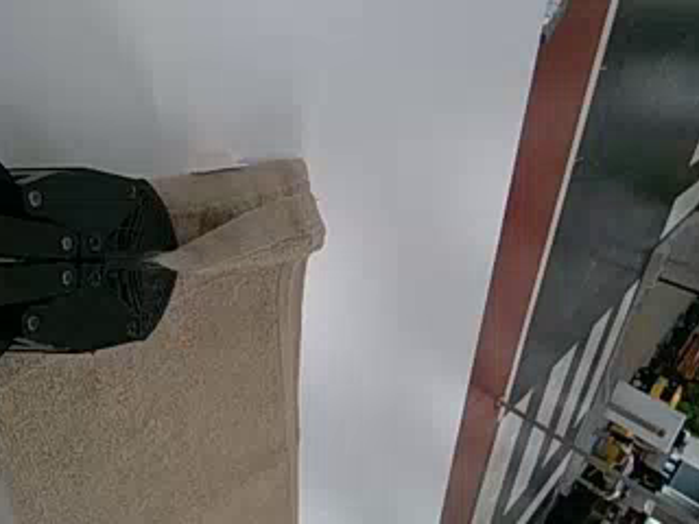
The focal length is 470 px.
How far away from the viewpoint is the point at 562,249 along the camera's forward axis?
10.794 ft

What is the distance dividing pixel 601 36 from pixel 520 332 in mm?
1903

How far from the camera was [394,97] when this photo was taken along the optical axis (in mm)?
298

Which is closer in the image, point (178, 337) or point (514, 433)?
point (178, 337)

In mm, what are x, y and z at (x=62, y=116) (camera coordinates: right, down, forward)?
(-108, -54, 173)

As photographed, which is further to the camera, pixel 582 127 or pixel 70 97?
pixel 582 127

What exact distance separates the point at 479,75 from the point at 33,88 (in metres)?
0.295

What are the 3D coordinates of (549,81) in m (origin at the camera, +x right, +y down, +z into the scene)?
(0.973, -0.879, 2.317)

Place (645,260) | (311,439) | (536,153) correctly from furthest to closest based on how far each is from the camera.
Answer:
1. (645,260)
2. (536,153)
3. (311,439)

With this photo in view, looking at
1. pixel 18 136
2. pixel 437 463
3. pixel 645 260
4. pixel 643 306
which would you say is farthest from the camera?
pixel 643 306

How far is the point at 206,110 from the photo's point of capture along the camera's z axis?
0.697 ft

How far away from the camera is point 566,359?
452.3cm

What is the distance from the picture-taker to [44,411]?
21.1 centimetres

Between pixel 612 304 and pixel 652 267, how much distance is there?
1.239 meters

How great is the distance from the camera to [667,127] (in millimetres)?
4102

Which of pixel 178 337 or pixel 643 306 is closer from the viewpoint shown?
pixel 178 337

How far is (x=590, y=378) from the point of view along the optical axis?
572.9cm

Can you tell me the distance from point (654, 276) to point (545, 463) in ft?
8.902

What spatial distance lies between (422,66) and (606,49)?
9.427ft

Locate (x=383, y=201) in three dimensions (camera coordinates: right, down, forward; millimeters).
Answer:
(23, -42, 331)

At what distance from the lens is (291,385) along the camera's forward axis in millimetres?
331

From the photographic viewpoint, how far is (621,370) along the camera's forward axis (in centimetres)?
711.0

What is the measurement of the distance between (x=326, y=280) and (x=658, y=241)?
260.25 inches
